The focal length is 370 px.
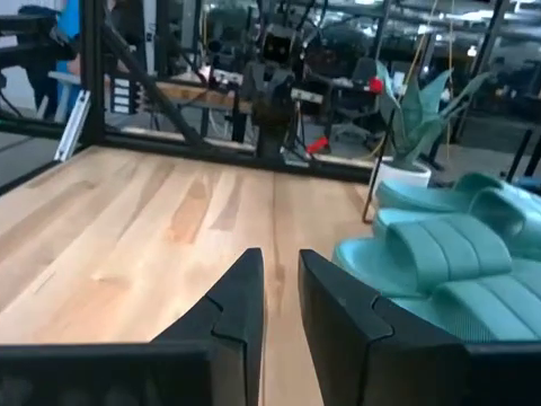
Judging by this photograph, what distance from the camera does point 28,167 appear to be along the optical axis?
577 mm

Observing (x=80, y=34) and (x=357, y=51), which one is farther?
(x=357, y=51)

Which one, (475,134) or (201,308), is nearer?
(201,308)

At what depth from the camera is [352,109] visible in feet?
15.866

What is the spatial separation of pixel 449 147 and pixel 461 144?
0.184m

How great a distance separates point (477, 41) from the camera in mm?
4568

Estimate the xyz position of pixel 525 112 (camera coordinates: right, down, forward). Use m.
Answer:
(3.105, -1.107, 4.581)

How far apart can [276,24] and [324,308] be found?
0.571 m

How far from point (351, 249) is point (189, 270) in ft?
0.565

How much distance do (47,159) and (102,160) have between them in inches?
3.47

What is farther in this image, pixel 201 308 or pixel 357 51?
pixel 357 51

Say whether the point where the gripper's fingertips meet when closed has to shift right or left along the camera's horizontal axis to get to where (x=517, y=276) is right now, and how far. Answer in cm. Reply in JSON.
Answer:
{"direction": "right", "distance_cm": 16.9}

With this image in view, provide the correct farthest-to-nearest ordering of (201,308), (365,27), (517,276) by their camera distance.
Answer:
1. (365,27)
2. (517,276)
3. (201,308)

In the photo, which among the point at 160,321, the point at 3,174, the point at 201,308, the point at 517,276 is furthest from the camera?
the point at 3,174

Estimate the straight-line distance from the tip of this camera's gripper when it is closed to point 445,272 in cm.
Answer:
22.3

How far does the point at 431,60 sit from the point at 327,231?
494.2 centimetres

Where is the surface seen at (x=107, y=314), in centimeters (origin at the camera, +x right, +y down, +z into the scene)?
(-14.2, 9.6, 31.3)

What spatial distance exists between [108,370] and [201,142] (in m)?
0.731

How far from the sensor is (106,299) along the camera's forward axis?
0.329m

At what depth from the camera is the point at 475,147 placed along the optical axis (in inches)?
193.19

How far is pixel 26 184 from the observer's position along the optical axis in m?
0.518

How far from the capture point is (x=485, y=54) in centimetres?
460.0

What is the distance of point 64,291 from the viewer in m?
0.329

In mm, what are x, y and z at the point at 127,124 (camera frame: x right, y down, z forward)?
(-356, -195, 899)

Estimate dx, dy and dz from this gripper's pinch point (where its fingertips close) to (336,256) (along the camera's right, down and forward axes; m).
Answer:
(0.054, 0.031, 0.228)

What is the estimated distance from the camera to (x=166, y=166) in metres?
0.684

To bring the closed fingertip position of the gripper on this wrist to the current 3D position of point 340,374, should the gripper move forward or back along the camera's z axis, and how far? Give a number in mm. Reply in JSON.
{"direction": "back", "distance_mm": 31}
